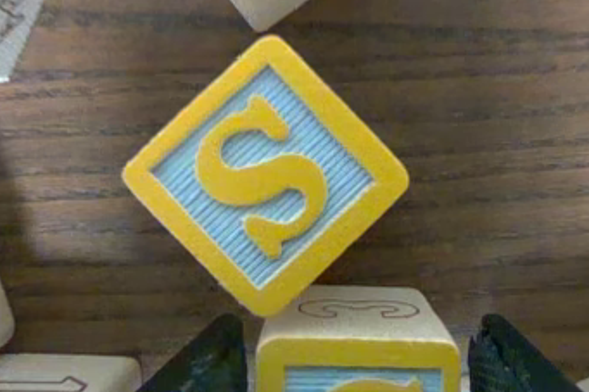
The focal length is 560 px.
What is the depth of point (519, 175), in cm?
11.1
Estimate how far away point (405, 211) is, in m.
0.110
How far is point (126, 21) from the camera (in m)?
0.107
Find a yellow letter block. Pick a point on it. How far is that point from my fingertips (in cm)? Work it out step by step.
Where the fingertips would meet: pixel (349, 347), depth ≈ 9.5 cm
Yellow letter block: pixel (268, 177), depth ≈ 7.8 cm
Ahead = object depth − fingertip depth = 7.8 − 9.5 = -1.7 cm
Right of the fingertips ≈ -1.1 cm
Down from the fingertips ≈ -3.0 cm
Straight-line distance = √(ahead² + right² + down²) = √((-1.7)² + (-1.1)² + (-3.0)²) = 3.6 cm
